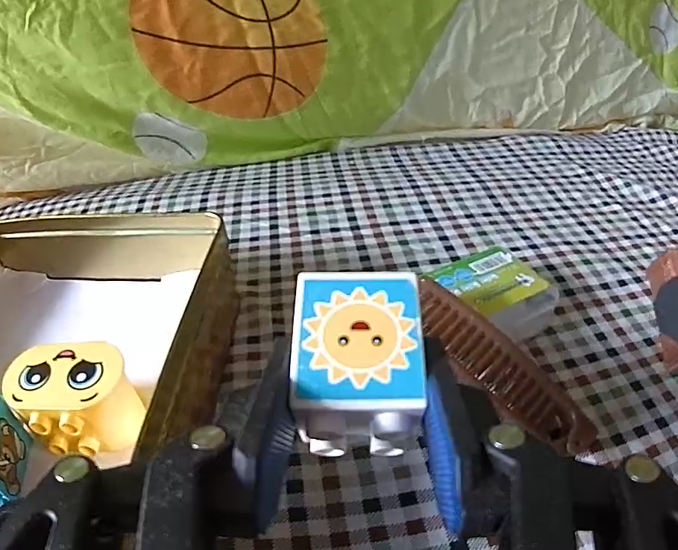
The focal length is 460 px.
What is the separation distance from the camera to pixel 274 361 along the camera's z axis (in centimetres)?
10.7

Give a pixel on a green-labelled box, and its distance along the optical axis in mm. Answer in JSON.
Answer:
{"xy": [492, 282], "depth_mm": 215}

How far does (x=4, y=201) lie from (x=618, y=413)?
0.51 m

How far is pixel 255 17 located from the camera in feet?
0.99

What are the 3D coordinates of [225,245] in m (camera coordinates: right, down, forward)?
(-0.057, -0.014, 0.223)

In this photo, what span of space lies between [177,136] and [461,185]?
0.24 m

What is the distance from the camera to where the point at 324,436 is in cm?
10.7

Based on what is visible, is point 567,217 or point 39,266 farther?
point 567,217

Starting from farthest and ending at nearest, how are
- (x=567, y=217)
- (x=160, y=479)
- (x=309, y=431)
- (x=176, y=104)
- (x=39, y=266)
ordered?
(x=176, y=104), (x=567, y=217), (x=39, y=266), (x=309, y=431), (x=160, y=479)

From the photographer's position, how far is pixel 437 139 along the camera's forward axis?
0.42 meters

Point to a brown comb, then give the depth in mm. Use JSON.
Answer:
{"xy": [503, 375], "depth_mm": 166}

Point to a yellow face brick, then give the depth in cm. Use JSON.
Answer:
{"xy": [74, 393], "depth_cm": 15.2}

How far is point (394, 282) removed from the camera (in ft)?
0.38

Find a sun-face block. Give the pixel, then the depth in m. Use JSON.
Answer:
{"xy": [358, 341], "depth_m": 0.107}

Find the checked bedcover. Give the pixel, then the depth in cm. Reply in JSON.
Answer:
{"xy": [593, 203], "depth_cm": 32.2}

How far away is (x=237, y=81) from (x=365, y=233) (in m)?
0.16

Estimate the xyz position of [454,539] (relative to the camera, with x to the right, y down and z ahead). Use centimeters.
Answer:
(4.0, 9.5, 13.9)

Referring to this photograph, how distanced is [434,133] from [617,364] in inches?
11.34

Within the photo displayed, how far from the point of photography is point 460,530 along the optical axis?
6.8 centimetres

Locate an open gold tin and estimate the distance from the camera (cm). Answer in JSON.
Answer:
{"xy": [209, 315], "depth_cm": 19.5}

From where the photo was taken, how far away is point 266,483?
78 mm

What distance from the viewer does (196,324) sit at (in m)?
0.17

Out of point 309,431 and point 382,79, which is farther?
point 382,79
